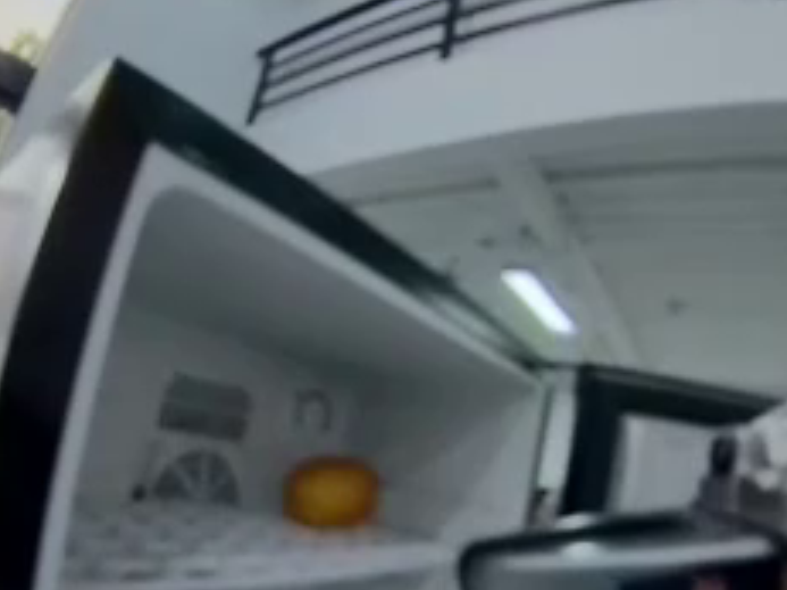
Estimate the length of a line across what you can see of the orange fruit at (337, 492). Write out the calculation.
Real size: about 8.0 cm
Edge pixels: (284, 492), (379, 492)
Size in the image = 379 - 284 = 95 px
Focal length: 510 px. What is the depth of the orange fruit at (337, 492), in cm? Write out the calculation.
Distance = focal length * real size / size in the image = 510 * 8.0 / 95 = 42.9 cm
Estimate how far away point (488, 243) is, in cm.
334.9
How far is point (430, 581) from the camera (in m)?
0.43
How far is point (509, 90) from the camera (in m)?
1.90
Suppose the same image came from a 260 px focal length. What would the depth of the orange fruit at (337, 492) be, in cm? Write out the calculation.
Distance = focal length * real size / size in the image = 260 * 8.0 / 95 = 21.9 cm
